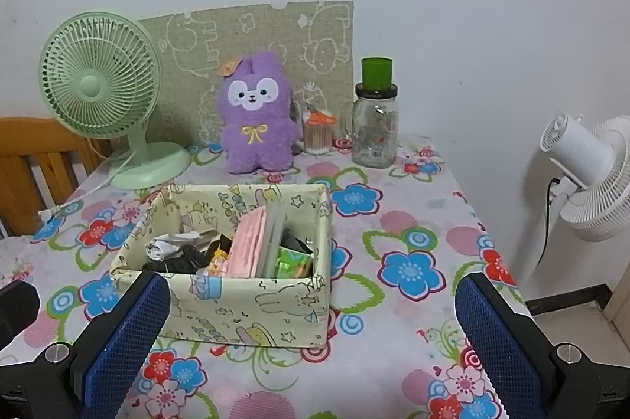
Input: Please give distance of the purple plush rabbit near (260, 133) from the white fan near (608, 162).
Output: Around 68.6cm.
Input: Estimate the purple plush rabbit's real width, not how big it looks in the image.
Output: Around 12.0cm.
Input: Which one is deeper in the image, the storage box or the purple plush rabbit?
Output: The purple plush rabbit.
